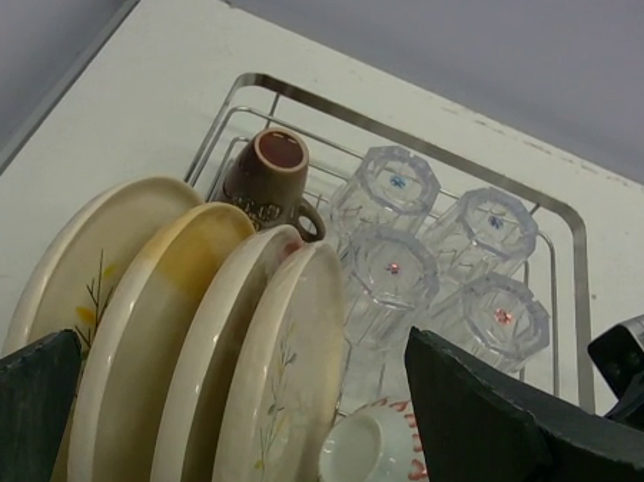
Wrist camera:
For someone standing behind the camera and looking the same way, is the round cream plate at (193, 411) to their right or left?

Left

If you stood in front of the camera, facing it, which way, left or right, would you turn your head to look straight at the round cream plate at (193, 411)?

Right

